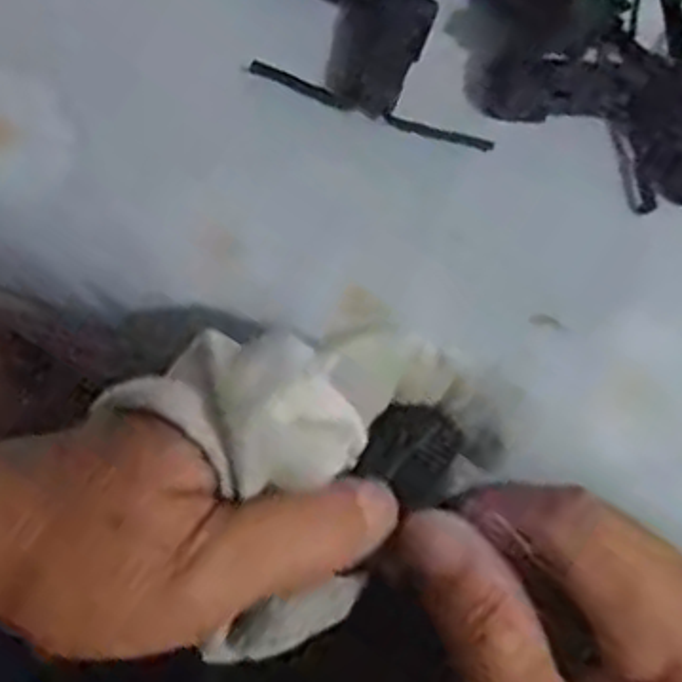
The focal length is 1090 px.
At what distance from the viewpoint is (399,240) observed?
36.0 centimetres

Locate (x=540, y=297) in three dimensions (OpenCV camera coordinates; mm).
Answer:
(62, -15, 357)

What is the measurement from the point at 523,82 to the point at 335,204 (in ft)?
0.26

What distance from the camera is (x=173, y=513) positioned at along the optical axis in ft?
0.77

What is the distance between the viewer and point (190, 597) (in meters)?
0.23

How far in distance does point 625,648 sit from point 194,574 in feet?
0.30

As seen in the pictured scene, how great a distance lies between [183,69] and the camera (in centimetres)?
36.6

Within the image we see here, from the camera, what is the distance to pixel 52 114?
1.164 ft

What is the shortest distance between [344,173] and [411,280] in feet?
0.14

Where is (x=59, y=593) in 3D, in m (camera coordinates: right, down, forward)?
(-0.061, 0.054, 0.234)

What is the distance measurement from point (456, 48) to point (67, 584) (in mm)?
234

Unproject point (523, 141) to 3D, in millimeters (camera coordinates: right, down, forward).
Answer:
(60, -68, 374)

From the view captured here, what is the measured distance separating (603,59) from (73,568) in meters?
0.26

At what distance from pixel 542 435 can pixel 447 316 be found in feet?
0.15

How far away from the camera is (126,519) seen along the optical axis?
9.25 inches

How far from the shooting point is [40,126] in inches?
13.91

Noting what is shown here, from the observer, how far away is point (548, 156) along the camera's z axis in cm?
37.3

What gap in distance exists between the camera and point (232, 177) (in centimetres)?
36.1
